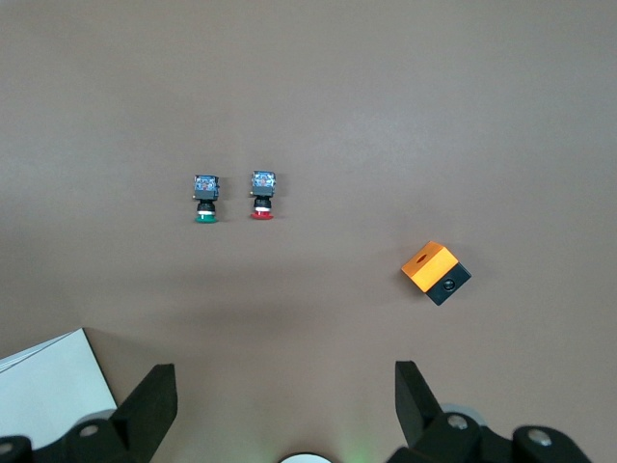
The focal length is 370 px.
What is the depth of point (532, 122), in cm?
62.0
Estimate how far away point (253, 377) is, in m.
0.685
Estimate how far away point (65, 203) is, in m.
0.659
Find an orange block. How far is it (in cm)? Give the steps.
Location: (427, 267)
Edges: (413, 280), (447, 249)
Size in pixels = sqrt((447 - 413)^2 + (280 - 249)^2) = 46 px
Real size ≈ 7.0 cm
Depth = focal length * real size / size in pixels = 370 * 7.0 / 46 = 56.3 cm
